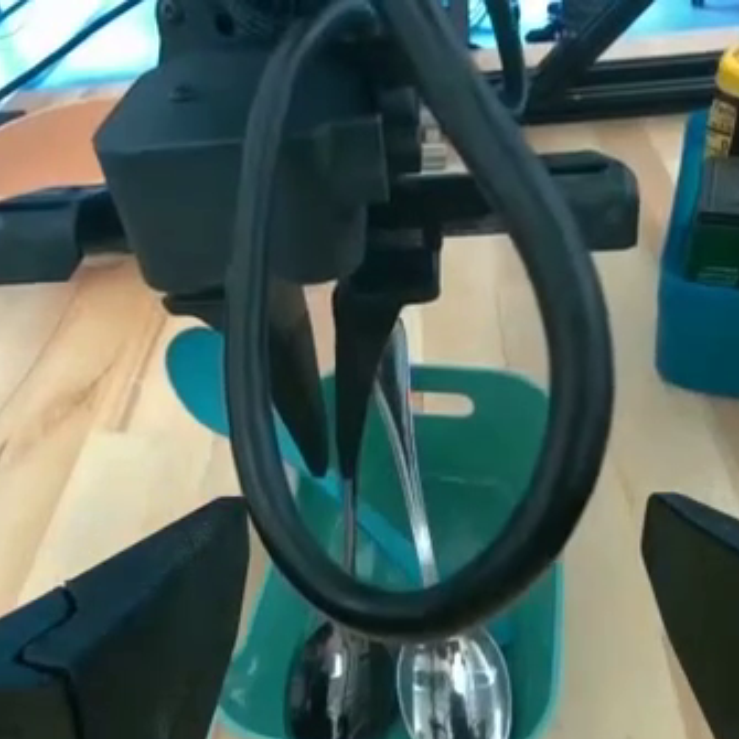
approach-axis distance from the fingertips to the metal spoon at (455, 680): 9 cm
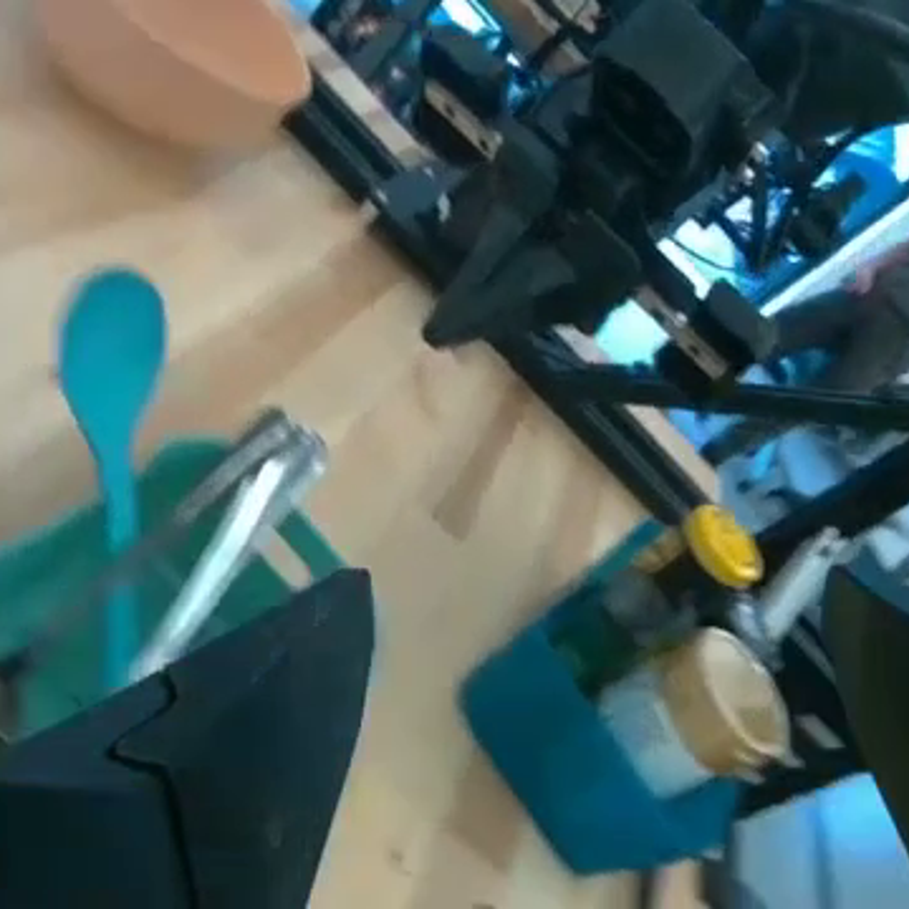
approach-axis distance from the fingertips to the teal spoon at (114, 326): 17 cm
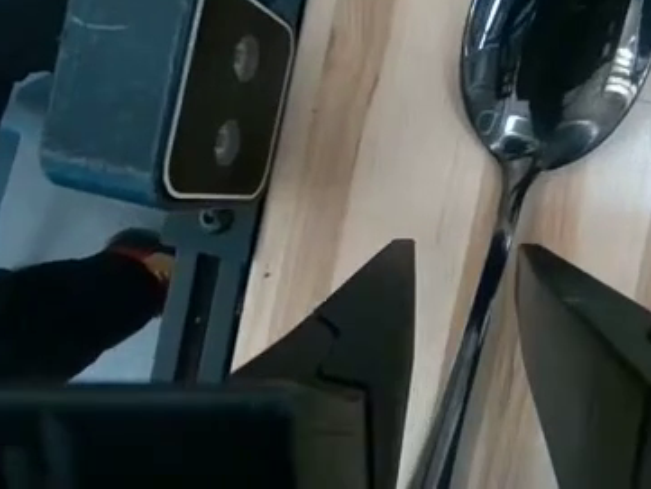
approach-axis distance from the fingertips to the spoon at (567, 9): 3 cm
